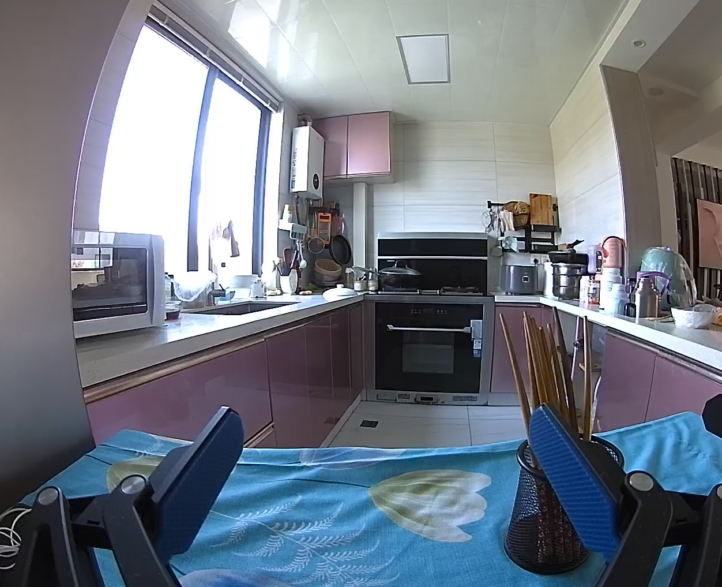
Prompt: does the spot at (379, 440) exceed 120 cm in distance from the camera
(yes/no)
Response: yes

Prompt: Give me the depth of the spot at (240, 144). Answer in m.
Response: 2.209 m

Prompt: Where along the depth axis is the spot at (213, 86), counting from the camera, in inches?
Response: 67.8 in

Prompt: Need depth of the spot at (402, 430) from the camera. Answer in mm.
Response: 2069 mm

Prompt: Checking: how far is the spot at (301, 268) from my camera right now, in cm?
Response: 261.4 cm

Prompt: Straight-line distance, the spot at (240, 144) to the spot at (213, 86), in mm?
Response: 527 mm

